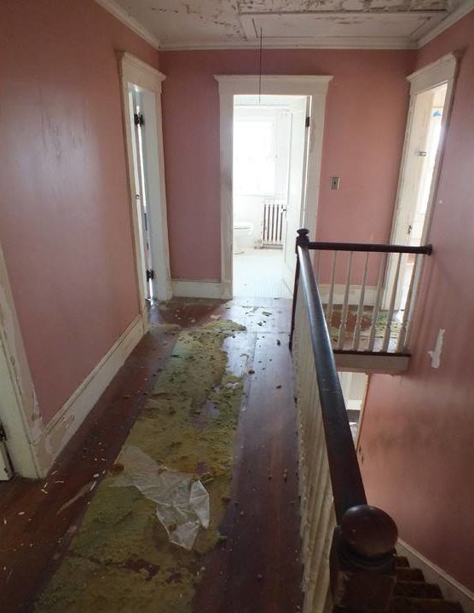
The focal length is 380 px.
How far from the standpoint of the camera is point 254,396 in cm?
262

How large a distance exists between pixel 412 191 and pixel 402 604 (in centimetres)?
331

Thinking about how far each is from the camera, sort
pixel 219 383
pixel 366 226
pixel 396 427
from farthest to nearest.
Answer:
pixel 366 226 > pixel 396 427 > pixel 219 383

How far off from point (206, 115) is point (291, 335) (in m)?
2.33

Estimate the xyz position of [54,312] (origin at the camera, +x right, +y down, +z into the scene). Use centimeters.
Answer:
(-99, 3, 203)

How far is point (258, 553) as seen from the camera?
1606 millimetres

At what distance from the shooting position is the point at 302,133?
12.9 ft

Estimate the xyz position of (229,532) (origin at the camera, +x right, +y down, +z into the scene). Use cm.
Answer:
(-3, 102, 169)

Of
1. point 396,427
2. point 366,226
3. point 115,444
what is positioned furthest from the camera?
point 366,226

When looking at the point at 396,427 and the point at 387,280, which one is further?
the point at 387,280

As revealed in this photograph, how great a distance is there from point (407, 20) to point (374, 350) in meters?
2.58

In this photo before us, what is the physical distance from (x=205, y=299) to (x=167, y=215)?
1.01 m

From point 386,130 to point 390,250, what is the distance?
1517 millimetres

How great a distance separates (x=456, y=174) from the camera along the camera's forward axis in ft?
8.57

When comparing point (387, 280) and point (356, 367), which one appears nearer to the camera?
point (356, 367)

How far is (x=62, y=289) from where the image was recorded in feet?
6.91

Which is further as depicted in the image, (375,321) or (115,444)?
(375,321)

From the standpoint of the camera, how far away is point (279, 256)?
638 cm

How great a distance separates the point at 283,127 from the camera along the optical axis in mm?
6250

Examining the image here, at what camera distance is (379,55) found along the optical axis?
11.2ft

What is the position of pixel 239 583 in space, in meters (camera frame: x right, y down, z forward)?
(0.01, 1.11, 1.50)

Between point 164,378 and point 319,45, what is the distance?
324cm

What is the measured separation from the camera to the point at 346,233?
3.98m
